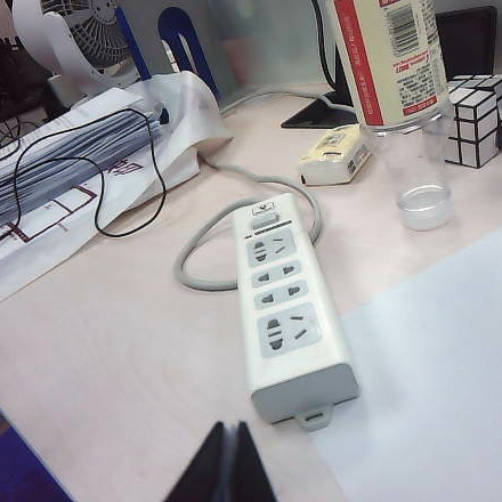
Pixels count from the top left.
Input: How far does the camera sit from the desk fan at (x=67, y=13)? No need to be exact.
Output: Close to 910 millimetres.
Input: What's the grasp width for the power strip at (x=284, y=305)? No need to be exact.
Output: 55 millimetres, roughly.
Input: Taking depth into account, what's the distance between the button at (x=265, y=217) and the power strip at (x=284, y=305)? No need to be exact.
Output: Somewhere around 108 millimetres.
